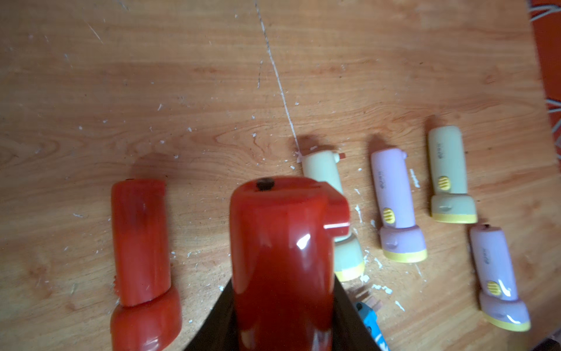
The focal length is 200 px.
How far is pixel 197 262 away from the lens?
18.9cm

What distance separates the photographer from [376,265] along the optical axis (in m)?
0.251

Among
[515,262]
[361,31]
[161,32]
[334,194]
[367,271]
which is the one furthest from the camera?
[515,262]

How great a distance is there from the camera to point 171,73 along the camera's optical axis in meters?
0.195

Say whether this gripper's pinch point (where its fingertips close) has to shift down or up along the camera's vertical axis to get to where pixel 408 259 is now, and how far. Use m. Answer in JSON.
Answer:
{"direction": "down", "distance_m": 0.042}

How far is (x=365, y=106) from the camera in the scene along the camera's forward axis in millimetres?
263

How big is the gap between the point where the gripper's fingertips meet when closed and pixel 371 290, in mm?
207

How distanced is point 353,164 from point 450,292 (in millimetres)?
231

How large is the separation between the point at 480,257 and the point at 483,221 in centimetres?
6.4

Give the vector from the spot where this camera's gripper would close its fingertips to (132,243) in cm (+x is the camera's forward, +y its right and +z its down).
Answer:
(5.3, -11.5, 0.2)

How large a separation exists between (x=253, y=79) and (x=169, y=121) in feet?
0.319

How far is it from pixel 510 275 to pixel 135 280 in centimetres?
44.2

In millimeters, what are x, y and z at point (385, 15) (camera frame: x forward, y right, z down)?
(285, 147, -210)

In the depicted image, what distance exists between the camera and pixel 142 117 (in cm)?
18.5

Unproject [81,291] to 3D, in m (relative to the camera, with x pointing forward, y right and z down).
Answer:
(0.163, -0.168, 0.095)

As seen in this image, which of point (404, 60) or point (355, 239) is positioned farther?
point (404, 60)

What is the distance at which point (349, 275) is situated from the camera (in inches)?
7.42

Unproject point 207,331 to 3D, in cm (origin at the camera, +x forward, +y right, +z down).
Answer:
(6.2, -2.4, 4.8)

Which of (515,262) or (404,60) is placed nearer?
(404,60)

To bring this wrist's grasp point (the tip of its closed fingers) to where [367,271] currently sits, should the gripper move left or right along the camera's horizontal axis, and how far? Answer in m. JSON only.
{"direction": "right", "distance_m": 0.105}

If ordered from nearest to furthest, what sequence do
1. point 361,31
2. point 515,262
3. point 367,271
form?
1. point 367,271
2. point 361,31
3. point 515,262

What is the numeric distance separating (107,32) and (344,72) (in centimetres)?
25.5

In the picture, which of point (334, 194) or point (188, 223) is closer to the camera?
point (334, 194)

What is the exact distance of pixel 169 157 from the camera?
189 millimetres

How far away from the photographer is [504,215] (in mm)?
332

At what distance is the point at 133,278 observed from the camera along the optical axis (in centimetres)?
14.6

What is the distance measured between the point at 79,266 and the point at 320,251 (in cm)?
21.5
